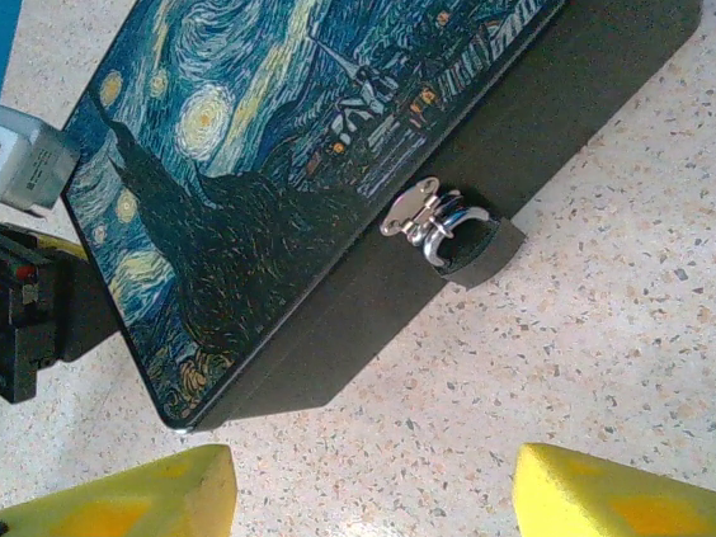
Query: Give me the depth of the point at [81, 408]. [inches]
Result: ~14.2 in
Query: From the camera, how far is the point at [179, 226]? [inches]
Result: ~7.6 in
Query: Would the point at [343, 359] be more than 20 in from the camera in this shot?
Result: no
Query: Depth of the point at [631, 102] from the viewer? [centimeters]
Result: ~19.3 cm
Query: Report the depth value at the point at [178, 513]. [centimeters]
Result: ~6.8 cm
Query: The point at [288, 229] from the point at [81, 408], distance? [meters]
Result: ~0.291 m
